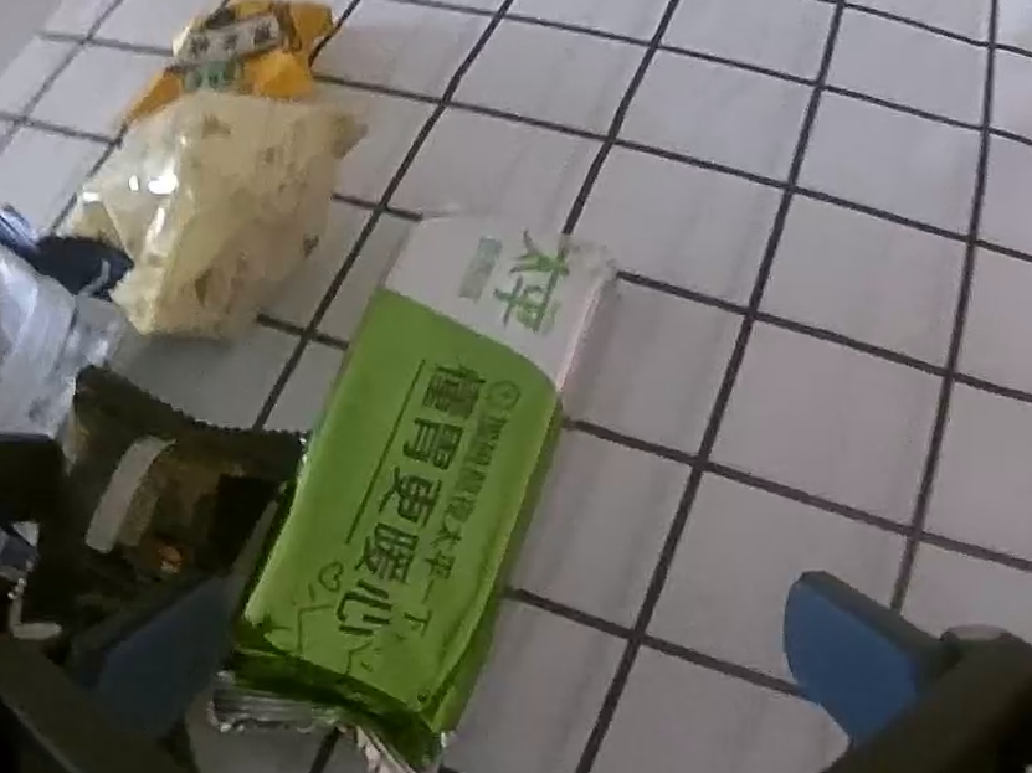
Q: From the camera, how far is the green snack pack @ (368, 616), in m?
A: around 0.158 m
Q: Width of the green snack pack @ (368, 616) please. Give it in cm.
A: around 4.4 cm
